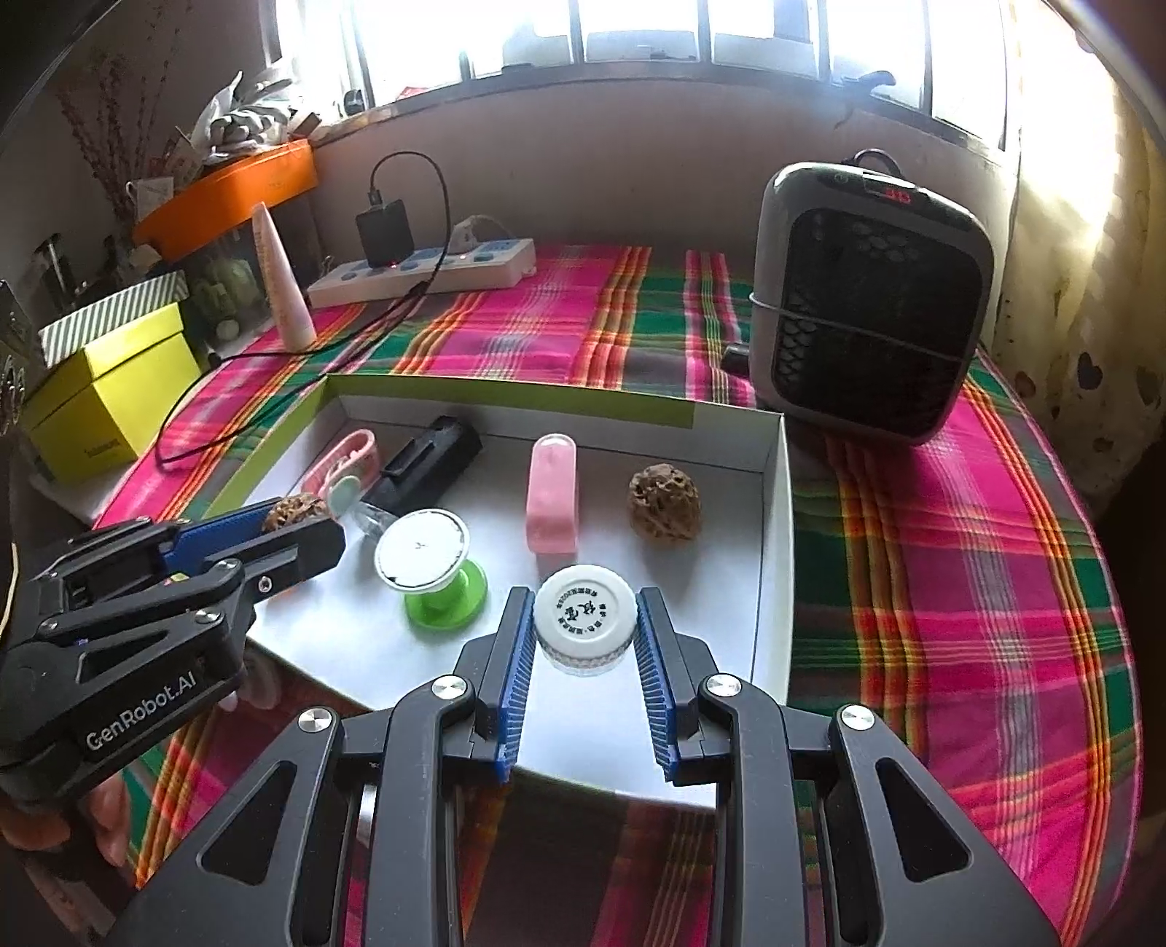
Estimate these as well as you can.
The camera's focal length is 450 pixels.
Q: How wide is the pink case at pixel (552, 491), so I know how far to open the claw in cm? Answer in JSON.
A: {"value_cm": 1.8}
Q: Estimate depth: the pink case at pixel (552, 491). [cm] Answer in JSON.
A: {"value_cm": 16.5}
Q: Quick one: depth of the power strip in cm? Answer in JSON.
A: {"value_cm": 34.8}
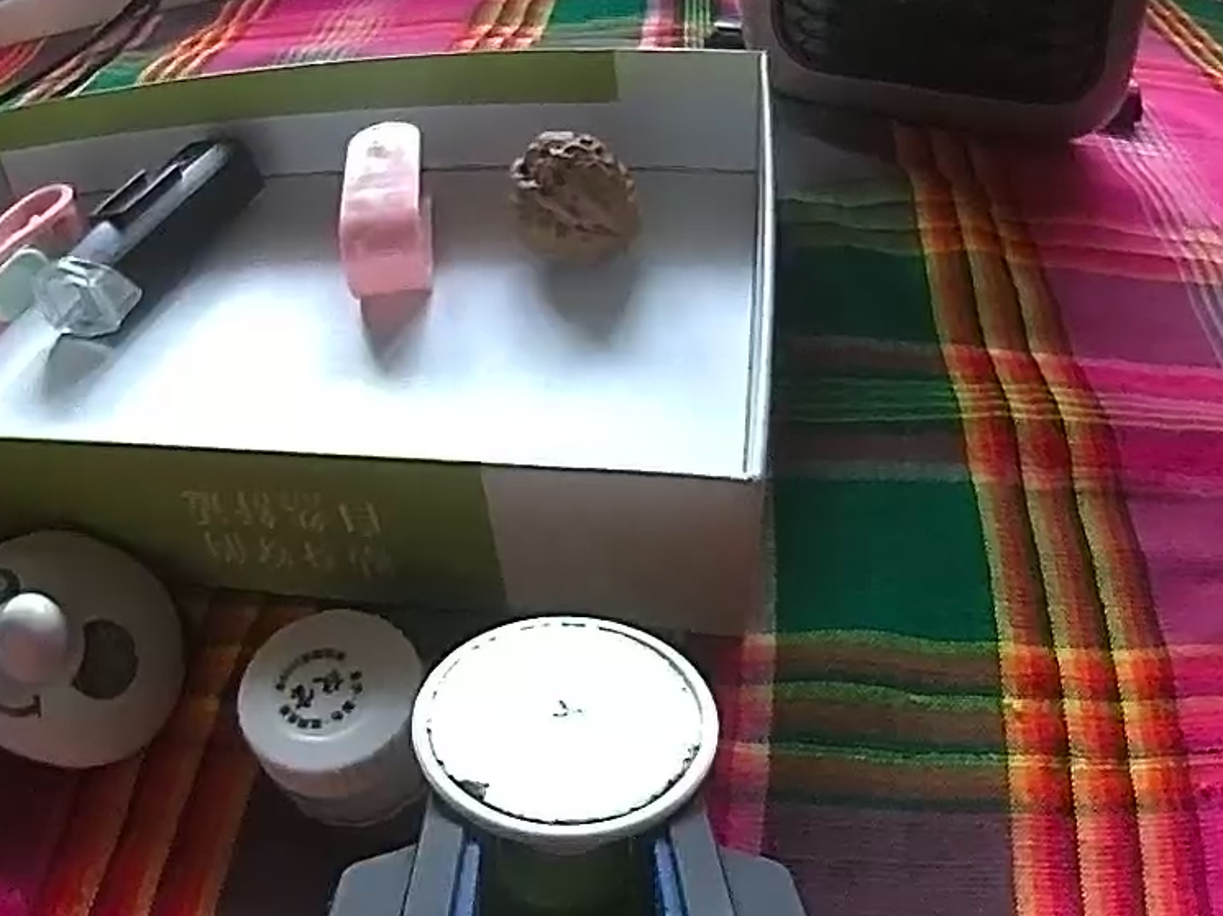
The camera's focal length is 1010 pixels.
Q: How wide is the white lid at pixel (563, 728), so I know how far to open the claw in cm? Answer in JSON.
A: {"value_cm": 3.4}
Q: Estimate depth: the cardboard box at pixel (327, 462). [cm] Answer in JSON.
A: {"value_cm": 14.0}
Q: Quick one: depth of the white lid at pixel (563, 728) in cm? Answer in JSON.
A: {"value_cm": 11.0}
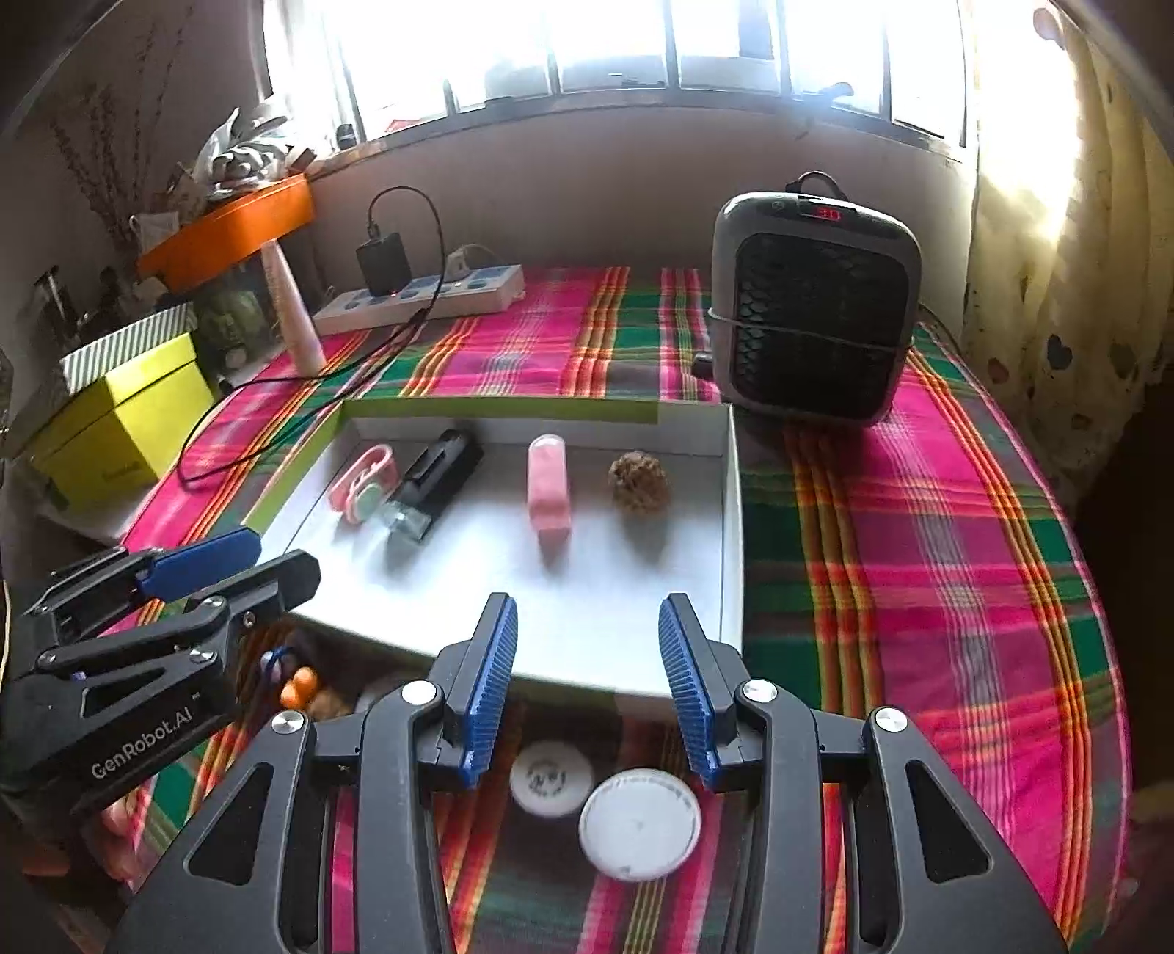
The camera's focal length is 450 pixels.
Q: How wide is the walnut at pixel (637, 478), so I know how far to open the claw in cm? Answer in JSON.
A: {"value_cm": 2.5}
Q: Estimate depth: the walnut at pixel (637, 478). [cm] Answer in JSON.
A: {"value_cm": 19.8}
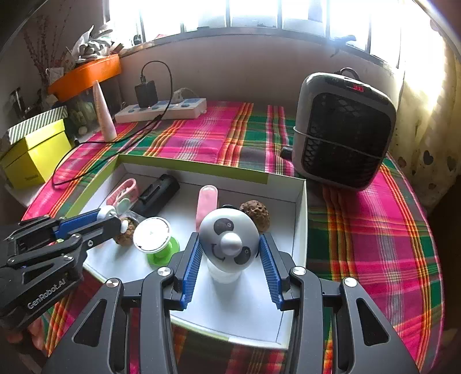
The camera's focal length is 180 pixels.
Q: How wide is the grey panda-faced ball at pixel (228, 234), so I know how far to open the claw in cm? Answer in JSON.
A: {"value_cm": 3.8}
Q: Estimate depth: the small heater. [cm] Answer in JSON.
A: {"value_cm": 14.1}
